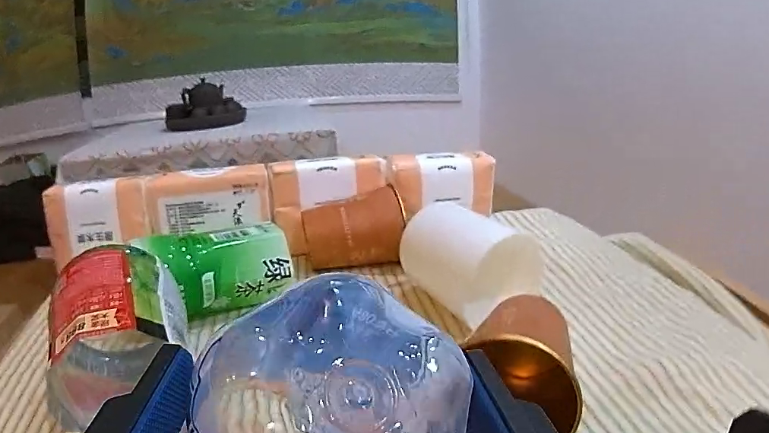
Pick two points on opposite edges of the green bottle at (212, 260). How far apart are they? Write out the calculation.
Actual size ~ 6.0 cm
Endpoints: (209, 232), (218, 312)
Size in pixels = sqrt((218 - 209)**2 + (312 - 232)**2) = 81 px
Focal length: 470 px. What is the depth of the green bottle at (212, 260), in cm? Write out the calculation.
Depth = focal length * actual size / size in pixels = 470 * 6.0 / 81 = 34.8 cm
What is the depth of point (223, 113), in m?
1.298
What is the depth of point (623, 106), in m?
1.015
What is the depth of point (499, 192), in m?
1.692
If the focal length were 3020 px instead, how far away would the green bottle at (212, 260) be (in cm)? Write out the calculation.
Depth = focal length * actual size / size in pixels = 3020 * 6.0 / 81 = 223.7 cm
